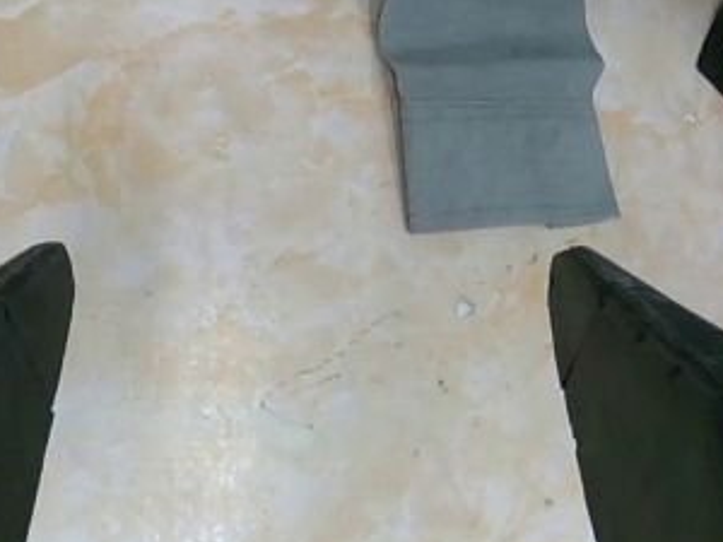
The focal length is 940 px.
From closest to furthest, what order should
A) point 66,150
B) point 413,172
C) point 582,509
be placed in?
point 66,150 → point 413,172 → point 582,509

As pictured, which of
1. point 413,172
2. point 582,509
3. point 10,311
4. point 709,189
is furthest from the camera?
point 709,189

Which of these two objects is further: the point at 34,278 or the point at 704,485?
the point at 34,278

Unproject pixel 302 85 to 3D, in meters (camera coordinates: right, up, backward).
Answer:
(-0.023, 0.072, -0.359)

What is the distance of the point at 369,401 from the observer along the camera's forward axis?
1.210 feet

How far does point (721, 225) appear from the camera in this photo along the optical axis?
48.0 cm

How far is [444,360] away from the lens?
15.26 inches

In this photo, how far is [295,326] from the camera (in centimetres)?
35.4

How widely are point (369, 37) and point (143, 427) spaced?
0.575 ft

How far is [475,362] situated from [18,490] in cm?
28.6

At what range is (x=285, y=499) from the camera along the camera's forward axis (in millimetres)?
349

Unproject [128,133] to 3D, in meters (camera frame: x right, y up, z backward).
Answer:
(-0.082, 0.048, -0.323)

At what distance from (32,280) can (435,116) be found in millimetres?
270

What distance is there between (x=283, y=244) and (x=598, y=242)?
16.1 centimetres

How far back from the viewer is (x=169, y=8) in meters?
0.332

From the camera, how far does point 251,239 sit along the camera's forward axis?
34.6cm

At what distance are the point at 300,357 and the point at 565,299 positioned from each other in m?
0.219

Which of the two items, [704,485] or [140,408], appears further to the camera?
[140,408]

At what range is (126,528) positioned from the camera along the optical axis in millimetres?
319

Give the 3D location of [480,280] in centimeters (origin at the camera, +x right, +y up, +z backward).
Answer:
(4.9, -0.3, -39.9)

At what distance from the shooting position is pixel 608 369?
12.3cm

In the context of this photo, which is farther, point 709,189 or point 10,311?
point 709,189

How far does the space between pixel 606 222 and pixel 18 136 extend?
0.872 feet
